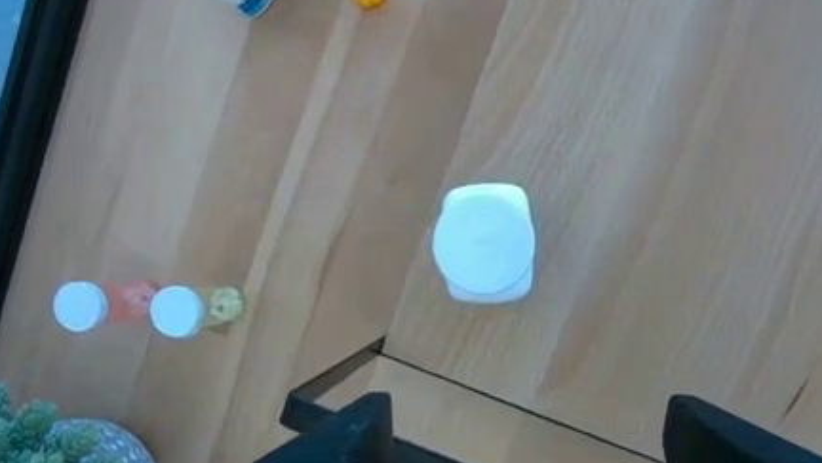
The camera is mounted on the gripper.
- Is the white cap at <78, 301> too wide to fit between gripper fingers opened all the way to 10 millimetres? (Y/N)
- Y
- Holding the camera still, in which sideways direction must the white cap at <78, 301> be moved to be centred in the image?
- Right
